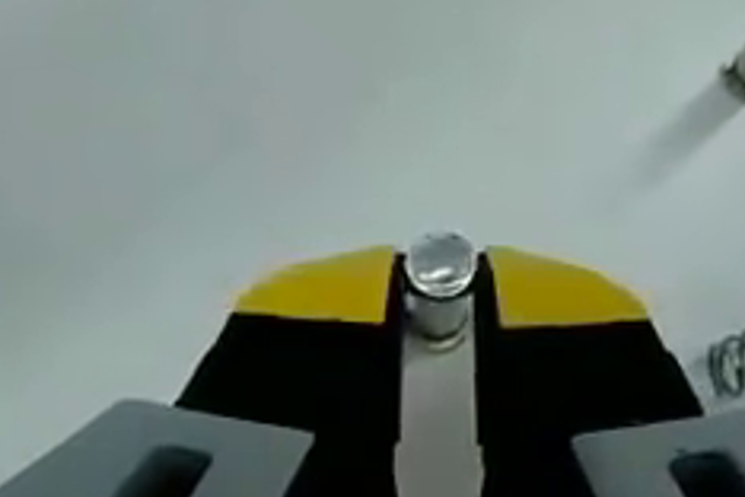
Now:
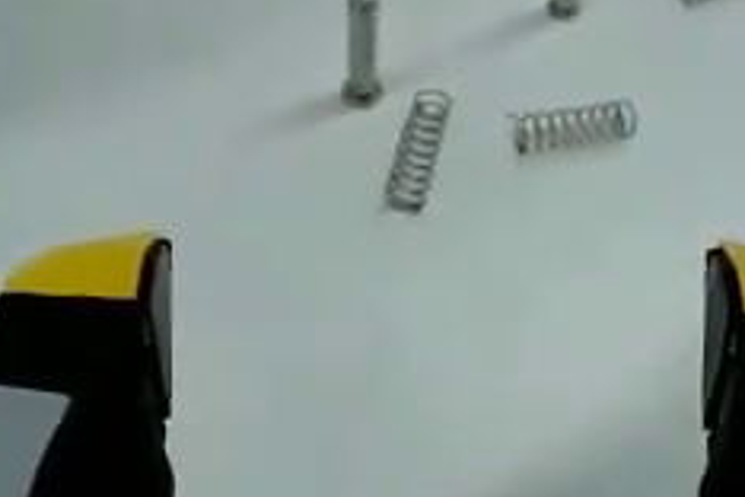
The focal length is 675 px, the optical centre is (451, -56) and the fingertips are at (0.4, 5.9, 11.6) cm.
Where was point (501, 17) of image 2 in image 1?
[665, 114]
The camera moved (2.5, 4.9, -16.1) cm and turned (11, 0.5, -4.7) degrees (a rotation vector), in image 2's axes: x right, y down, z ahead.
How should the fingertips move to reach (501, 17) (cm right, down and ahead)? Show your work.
Match in image 1: (665, 114)
Lens distortion: large, but it mostly cancels out here
With the camera's turn undone = (665, 114) rotated by (-11, -0.5, 4.7) degrees = (653, 278)
Disparity in y = 278 - 17 = 261 px
Pixels from centre = 278 - (-56) = 334 px
Depth = (focal length * move down - pixels from centre * move ahead) / disparity = (675 * 4.9 - 334 * (-16.1)) / 261 = (3307.5 - (-5377.4)) / 261 = 8684.9 / 261 = 33.3 cm
Right of the camera = (x - centre x) * depth / focal length = (501 - 451) * 33.3 / 675 = 2.5 cm
Down from the camera = (y - centre y) * depth / focal length = (17 - (-56)) * 33.3 / 675 = 3.6 cm
From the fingertips = (right, down, depth) - fingertips = (2.5, 3.6, 33.3) - (0.4, 5.9, 11.6) = (2.1, -2.3, 21.7) cm
Would closing now pinch that exact spot? no
